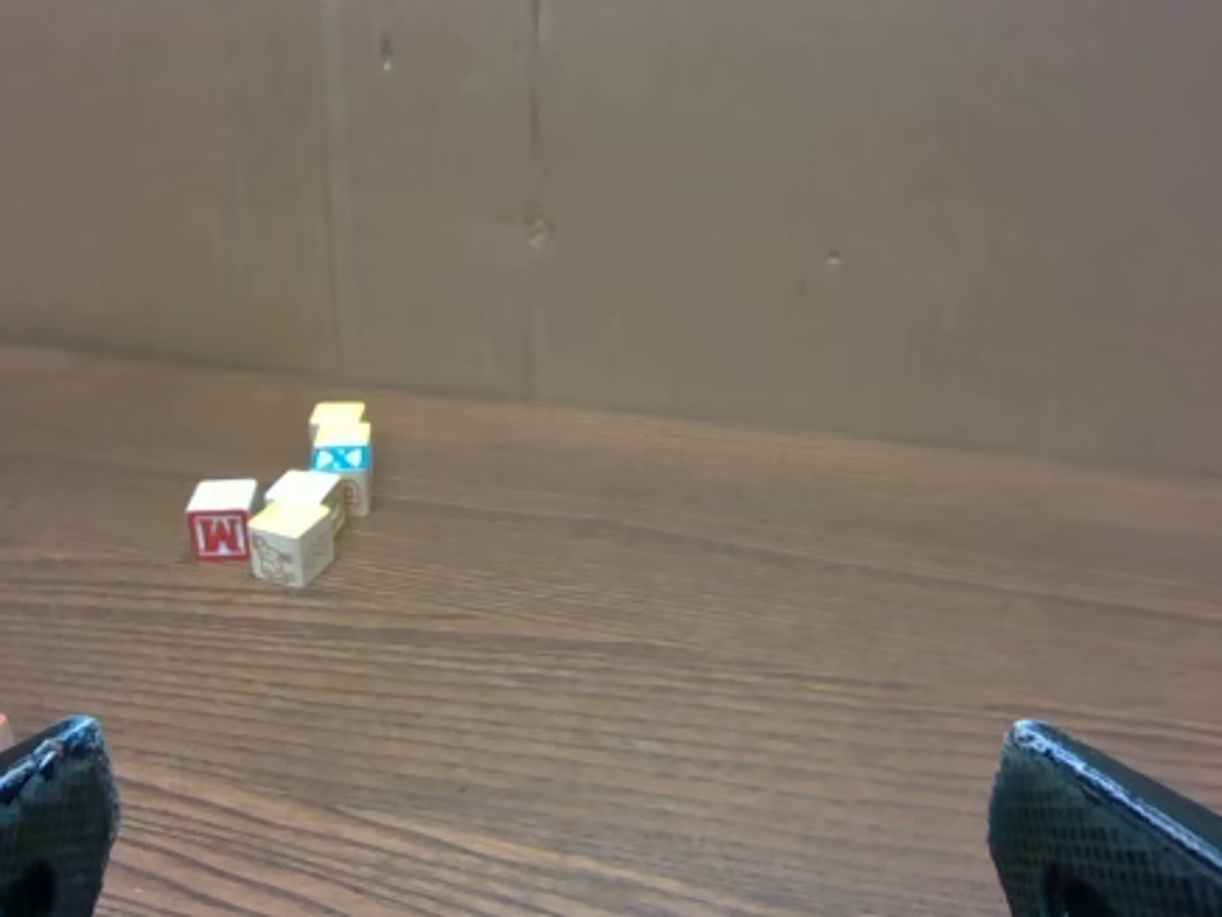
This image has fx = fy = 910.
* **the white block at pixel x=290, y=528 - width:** 3.7 centimeters
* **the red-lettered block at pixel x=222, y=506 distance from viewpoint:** 45.3 centimeters
